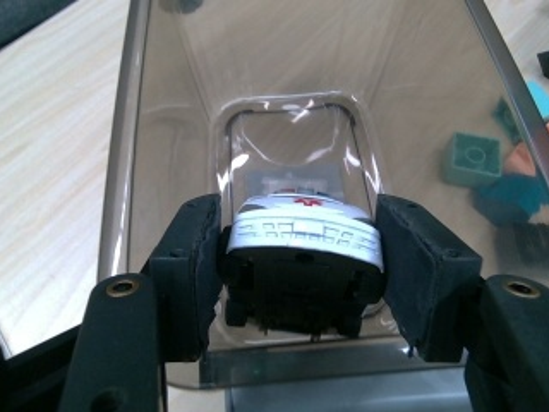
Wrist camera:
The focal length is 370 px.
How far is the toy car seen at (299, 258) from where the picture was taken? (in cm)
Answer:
It's roughly 9.2cm from the lens.
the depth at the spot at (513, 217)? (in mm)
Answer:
Somewhere near 145mm.
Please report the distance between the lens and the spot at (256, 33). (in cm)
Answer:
Close to 26.3cm.
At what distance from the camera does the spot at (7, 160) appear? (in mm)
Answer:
The depth is 295mm.
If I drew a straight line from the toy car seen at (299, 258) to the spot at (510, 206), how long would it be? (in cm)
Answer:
roughly 10.3cm
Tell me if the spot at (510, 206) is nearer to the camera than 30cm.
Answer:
yes
